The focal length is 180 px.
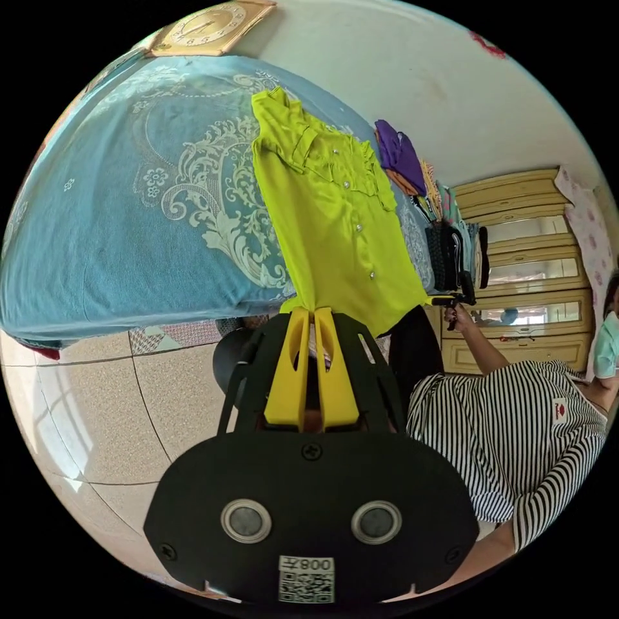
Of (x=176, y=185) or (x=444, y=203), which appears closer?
(x=176, y=185)

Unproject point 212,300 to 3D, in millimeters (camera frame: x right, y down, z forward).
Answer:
(-155, -22, 262)

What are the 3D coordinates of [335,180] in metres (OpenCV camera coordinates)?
(0.072, -0.386, 0.438)

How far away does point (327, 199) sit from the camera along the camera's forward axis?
1.338 ft

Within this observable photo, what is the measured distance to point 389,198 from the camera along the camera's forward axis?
0.62 metres

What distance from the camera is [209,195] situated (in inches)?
9.37

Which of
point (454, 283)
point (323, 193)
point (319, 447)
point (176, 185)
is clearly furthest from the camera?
point (454, 283)

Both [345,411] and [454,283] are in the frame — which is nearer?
[345,411]

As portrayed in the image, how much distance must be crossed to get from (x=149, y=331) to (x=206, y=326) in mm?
272

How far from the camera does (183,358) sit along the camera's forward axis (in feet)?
2.27

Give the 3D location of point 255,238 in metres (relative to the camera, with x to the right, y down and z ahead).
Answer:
(-0.095, -0.132, 0.289)

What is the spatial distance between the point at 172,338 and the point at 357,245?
823 millimetres

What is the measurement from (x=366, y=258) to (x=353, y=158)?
0.43 metres

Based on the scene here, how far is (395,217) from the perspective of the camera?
2.098 ft

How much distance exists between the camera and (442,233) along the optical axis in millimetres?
938

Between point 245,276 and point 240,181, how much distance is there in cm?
19.2

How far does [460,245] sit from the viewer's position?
2.858 feet

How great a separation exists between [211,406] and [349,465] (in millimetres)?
952

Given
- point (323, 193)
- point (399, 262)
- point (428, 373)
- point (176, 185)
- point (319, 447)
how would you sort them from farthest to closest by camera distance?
1. point (399, 262)
2. point (428, 373)
3. point (323, 193)
4. point (176, 185)
5. point (319, 447)

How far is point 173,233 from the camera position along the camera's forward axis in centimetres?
20.5

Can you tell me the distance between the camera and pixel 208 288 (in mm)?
246

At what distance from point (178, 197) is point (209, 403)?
2.844 feet

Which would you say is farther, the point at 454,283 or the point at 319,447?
the point at 454,283
